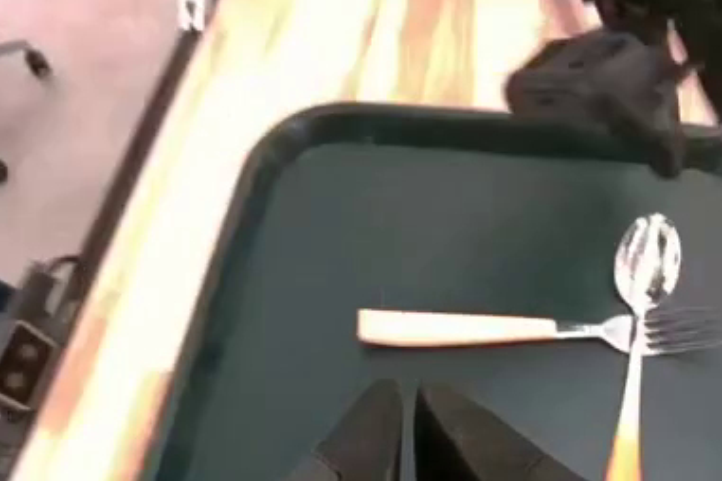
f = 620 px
(1) In the approach direction, what's the distance between the fingertips and the cutlery located at (647, 262) (centimeters)? A rough figure will do.
Solution: 26
(2) Horizontal alignment with the cutlery located at (647, 262) requires moving which way, left or right?
Solution: right
